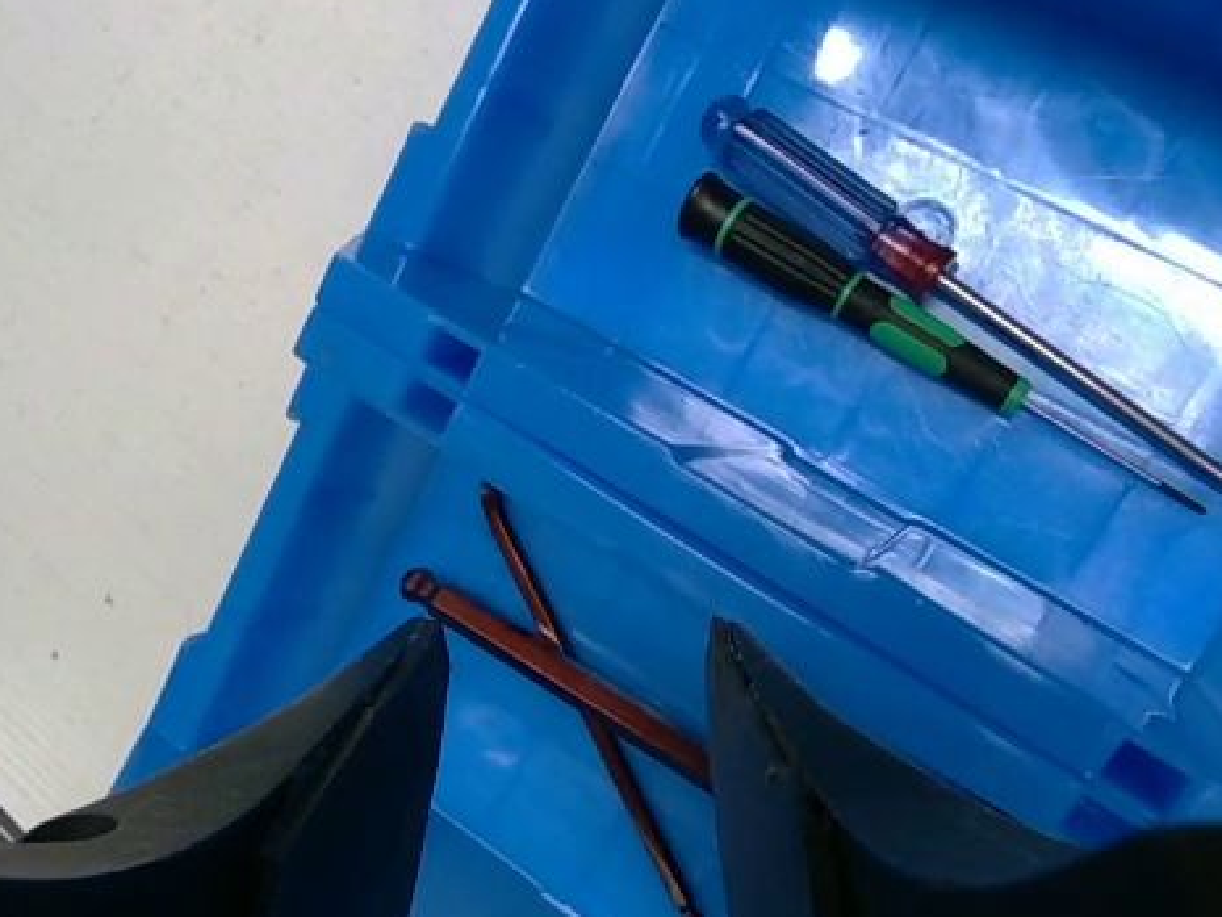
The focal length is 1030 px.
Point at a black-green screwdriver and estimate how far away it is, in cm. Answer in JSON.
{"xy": [718, 219], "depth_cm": 26.4}
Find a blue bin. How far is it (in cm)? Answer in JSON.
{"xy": [1170, 106], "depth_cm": 24.1}
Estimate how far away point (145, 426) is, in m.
0.354
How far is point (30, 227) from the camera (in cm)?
36.7
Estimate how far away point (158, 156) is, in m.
0.345
